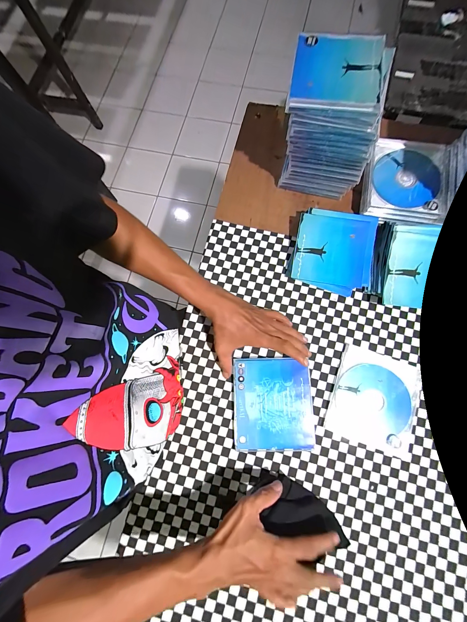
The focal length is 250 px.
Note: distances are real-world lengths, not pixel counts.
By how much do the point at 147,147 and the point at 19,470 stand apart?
1.941 m

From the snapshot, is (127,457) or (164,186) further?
(164,186)

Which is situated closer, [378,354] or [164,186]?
[378,354]

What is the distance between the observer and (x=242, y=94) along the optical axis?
66.05 inches

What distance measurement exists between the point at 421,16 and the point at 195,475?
108.6 cm

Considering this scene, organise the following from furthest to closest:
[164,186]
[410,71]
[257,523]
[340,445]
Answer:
1. [164,186]
2. [410,71]
3. [340,445]
4. [257,523]

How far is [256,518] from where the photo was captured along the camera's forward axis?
0.313 m

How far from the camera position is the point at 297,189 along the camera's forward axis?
0.475 m

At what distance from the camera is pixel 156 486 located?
0.379 metres

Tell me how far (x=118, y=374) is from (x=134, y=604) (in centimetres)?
23.3

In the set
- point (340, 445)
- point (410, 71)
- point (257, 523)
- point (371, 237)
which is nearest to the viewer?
point (257, 523)

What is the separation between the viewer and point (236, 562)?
28.7cm

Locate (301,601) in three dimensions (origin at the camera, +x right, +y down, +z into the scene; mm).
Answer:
(96, 408, 346)

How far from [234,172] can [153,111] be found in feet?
5.395

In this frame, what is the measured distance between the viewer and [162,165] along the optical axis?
5.381 ft

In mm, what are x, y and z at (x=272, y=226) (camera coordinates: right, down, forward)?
(74, -159, 466)

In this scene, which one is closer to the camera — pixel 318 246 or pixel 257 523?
pixel 257 523

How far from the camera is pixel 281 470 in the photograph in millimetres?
380

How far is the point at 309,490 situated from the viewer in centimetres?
37.3

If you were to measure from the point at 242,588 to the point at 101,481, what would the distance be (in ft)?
1.072

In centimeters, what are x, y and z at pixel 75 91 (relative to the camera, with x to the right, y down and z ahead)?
(-100.7, -140.5, 157.3)

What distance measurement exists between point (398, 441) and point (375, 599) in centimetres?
21.4

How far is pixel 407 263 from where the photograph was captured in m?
0.400
